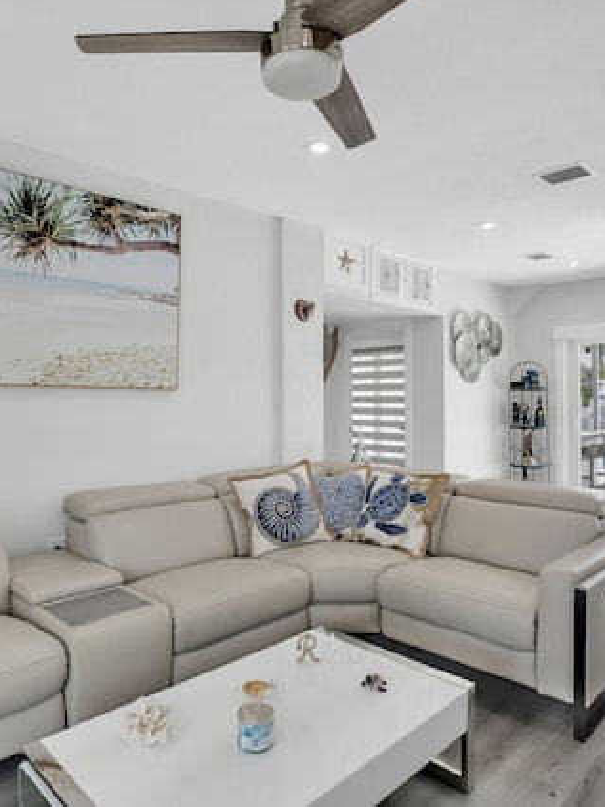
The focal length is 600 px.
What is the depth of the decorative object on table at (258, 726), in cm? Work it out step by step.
Endpoints: (255, 700), (255, 754)
Actual size ~ 14.3 cm
Apparent size = 754 - 700 = 54 px
Depth = focal length * actual size / apparent size = 600 * 14.3 / 54 = 158.9 cm
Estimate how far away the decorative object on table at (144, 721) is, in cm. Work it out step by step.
Endpoints: (146, 697), (146, 746)
Actual size ~ 13.3 cm
Apparent size = 746 - 697 = 49 px
Depth = focal length * actual size / apparent size = 600 * 13.3 / 49 = 162.9 cm
